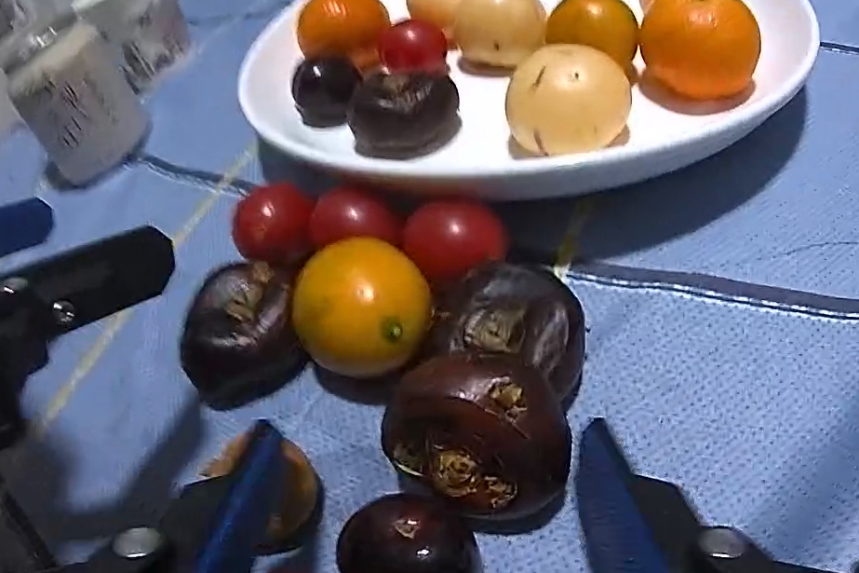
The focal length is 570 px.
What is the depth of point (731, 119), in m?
0.14
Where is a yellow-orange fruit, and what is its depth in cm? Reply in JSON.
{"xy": [363, 306], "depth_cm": 13.8}
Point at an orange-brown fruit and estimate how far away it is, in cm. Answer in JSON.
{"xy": [297, 488], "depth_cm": 12.9}
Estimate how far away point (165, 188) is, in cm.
25.8
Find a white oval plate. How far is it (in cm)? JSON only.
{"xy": [522, 188], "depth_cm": 15.8}
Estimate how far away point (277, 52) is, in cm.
26.0
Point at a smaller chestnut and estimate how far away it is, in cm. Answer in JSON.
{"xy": [411, 562], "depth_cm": 10.2}
